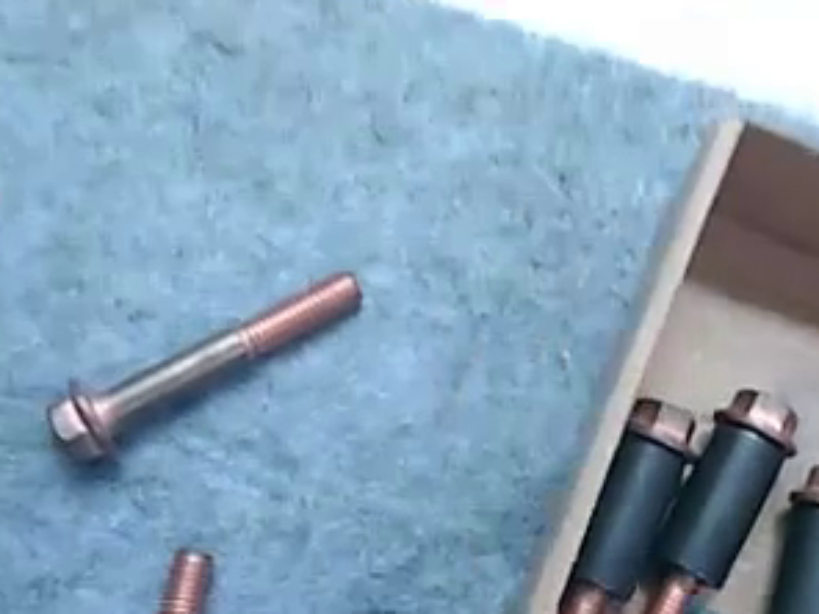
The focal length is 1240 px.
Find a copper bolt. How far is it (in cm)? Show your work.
Location: (89, 419)
Edge pixels: (52, 435), (354, 311)
Size in the image = √((354 − 52)² + (435 − 311)²) = 326 px
True size ≈ 7.4 cm
Distance = focal length × true size ÷ size in the image = 1240 × 7.4 ÷ 326 = 28.1 cm
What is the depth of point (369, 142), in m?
0.31
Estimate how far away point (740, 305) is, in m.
0.30
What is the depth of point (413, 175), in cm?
30.6
